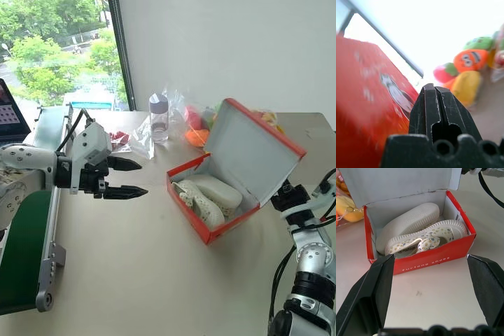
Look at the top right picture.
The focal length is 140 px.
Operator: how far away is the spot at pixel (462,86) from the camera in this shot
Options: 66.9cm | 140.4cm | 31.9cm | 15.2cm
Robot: 31.9cm
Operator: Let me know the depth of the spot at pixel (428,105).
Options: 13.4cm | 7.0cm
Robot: 7.0cm
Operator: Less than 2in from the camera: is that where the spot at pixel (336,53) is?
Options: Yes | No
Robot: No
